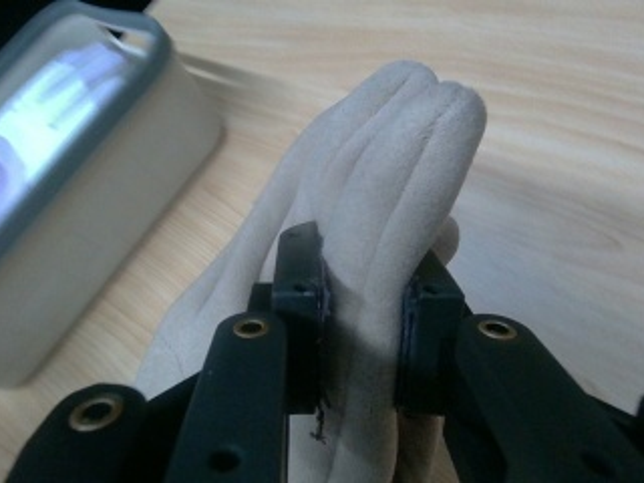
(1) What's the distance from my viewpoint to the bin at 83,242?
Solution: Approximately 10.6 inches
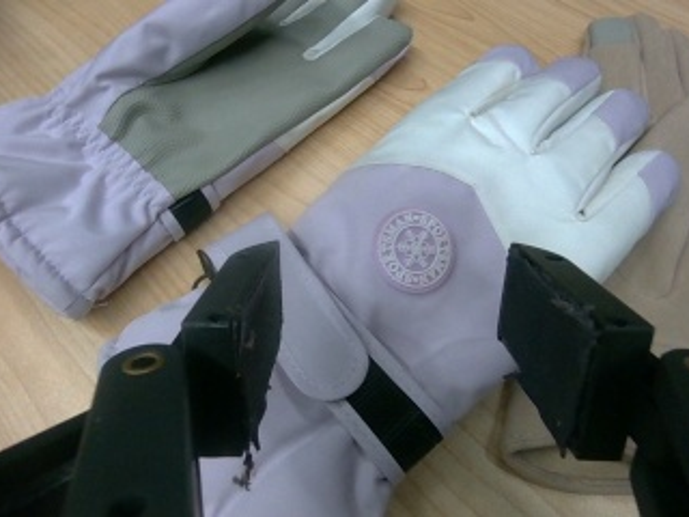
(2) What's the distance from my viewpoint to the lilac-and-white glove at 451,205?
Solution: Approximately 6.6 inches
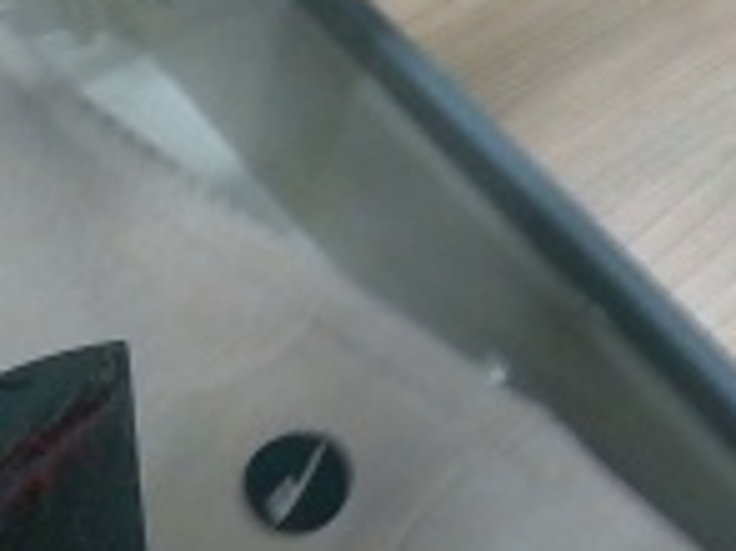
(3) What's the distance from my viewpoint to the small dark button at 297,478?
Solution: Approximately 5.5 inches
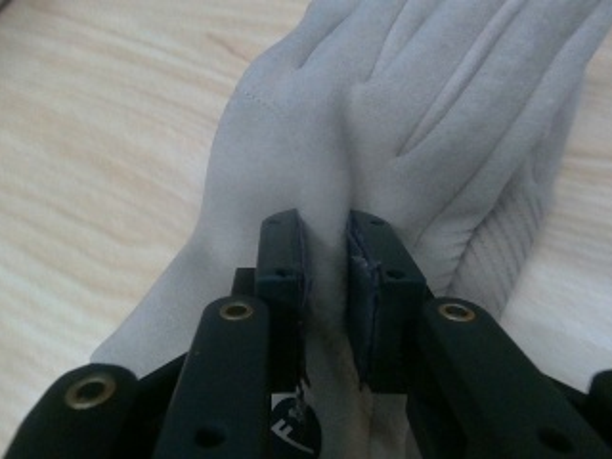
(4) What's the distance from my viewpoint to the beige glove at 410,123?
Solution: Approximately 5.2 inches
